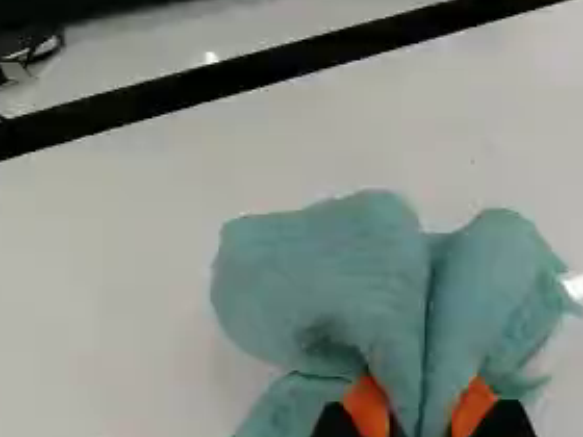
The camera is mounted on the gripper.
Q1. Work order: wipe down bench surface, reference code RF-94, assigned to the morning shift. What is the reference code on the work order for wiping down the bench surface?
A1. The reference code is RF-94.

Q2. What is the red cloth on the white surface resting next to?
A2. The cloth is not red but a blue-green teal, and it is by the gripper's orange and black fingers.

Q3. How far is it from the towel @ 307,286 over to the surface at 267,30? Answer in a sentence.
A3. The estimated distance from the surface at 267,30 to the towel @ 307,286 is 270 mm.

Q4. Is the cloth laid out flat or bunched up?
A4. The cloth is bunched up.

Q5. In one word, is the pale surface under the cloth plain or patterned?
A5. Plain

